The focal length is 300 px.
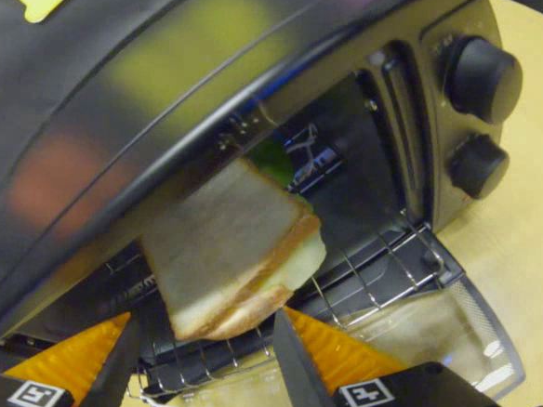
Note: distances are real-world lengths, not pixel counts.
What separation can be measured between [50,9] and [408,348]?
2.288ft

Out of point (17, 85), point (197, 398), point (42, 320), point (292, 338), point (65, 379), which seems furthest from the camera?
point (17, 85)

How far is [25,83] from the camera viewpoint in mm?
361

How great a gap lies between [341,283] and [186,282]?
10.6cm

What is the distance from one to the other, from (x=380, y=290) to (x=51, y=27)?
2.057ft

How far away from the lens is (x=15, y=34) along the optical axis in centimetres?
29.4

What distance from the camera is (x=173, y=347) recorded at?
21.0 cm

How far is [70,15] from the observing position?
0.326m

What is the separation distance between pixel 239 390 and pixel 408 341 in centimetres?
13.5

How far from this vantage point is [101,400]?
0.066 metres

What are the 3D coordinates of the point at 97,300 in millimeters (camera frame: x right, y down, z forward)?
(-143, 97, 209)

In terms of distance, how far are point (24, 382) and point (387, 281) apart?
201mm

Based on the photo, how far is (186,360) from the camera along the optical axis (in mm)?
201

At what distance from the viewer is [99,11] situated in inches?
13.63

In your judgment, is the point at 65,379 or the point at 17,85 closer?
the point at 65,379

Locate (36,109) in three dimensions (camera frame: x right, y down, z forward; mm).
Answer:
(-422, -207, 400)

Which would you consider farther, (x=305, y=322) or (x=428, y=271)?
(x=428, y=271)

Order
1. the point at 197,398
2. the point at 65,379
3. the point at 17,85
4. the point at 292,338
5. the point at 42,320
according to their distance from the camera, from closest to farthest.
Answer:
the point at 65,379, the point at 292,338, the point at 42,320, the point at 197,398, the point at 17,85

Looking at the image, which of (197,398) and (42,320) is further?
(197,398)

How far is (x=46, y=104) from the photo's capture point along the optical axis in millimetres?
405

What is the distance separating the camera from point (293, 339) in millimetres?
117

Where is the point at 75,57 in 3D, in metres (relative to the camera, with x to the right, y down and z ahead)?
(-0.325, -0.301, 0.379)

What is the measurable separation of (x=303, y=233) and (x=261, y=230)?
0.066 ft
